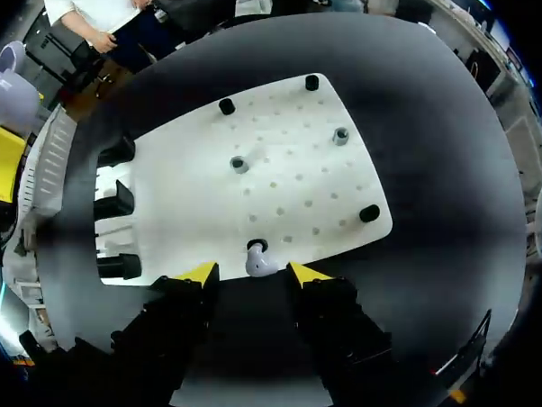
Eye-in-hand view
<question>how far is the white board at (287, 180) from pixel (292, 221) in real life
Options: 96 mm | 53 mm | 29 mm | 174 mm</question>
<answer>29 mm</answer>
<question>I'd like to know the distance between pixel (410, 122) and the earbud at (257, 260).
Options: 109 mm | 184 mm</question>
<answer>184 mm</answer>
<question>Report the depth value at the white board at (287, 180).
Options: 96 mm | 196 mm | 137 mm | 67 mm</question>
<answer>137 mm</answer>
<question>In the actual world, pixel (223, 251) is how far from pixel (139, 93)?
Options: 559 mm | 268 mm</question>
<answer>268 mm</answer>
